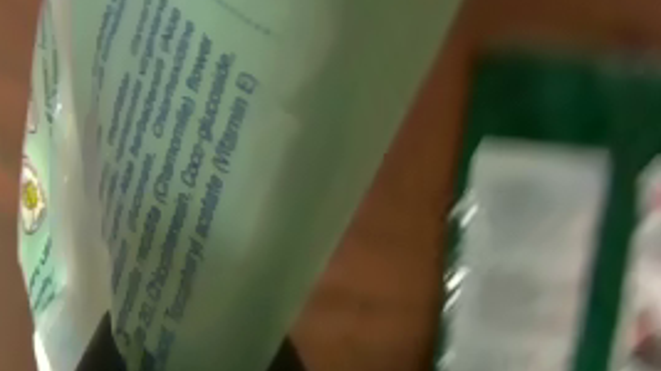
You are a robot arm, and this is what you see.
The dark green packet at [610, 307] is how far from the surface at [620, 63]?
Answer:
Best guess: 9.6 centimetres.
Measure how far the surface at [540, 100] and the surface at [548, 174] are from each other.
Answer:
That's roughly 2.9 centimetres.
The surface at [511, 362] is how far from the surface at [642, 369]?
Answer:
Around 5.3 centimetres, point to point.
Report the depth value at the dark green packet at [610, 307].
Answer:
34.8 centimetres from the camera.
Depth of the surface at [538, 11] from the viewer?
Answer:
32.3 centimetres from the camera.
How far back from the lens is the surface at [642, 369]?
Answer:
35.7 centimetres.
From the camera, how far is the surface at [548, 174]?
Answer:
33.3 centimetres or so.
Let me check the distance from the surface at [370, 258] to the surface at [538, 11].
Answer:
Close to 11.5 centimetres.
